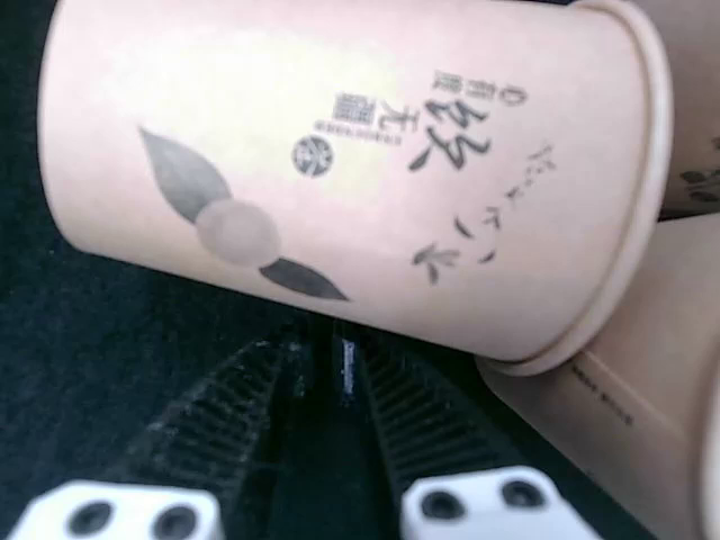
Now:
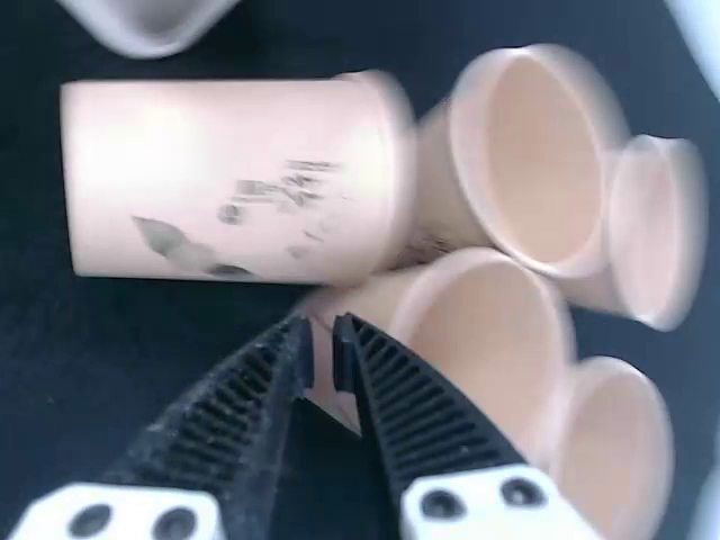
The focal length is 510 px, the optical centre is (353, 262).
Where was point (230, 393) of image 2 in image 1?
on the gripper
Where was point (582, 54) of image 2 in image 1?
out of view
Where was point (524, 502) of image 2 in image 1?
on the gripper
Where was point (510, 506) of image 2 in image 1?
on the gripper
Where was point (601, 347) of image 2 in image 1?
out of view
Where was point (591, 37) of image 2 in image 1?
out of view
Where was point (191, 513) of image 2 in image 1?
on the gripper
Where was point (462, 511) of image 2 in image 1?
on the gripper
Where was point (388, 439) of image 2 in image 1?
on the gripper
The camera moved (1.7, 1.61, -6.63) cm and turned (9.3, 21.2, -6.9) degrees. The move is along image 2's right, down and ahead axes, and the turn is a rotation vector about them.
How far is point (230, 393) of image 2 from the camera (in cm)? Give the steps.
Match in image 1: it moves with the camera, so can't triangulate
Estimated depth ≈ 10.3 cm
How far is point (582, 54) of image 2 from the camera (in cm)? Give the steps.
Match in image 1: out of view, so can't triangulate
Estimated depth ≈ 37.9 cm
